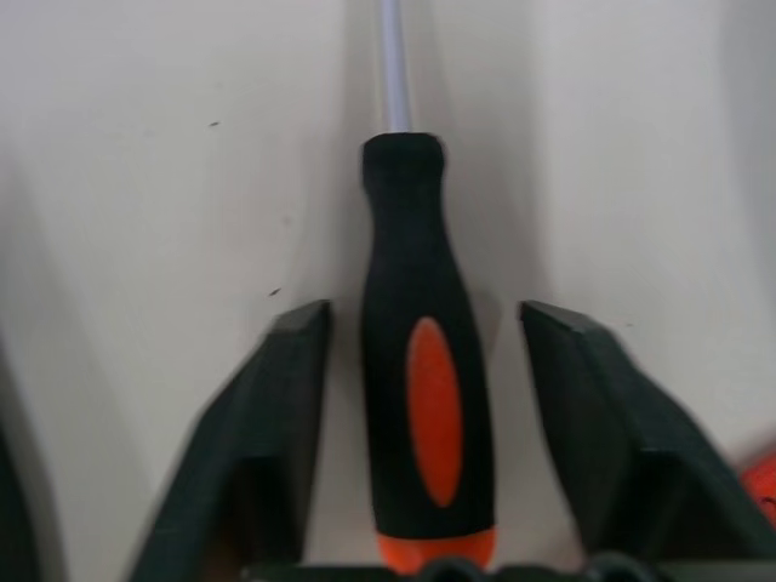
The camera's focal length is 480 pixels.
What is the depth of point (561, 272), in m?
0.106
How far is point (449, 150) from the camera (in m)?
0.109
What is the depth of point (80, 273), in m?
0.101
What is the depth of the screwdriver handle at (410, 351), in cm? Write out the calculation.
True size ≈ 2.2 cm
Edge pixels: (363, 355), (481, 347)
Size in the image = sqrt((481 - 363)^2 + (355 - 347)^2) = 118 px
Distance = focal length * true size / size in the image = 480 * 2.2 / 118 = 8.9 cm
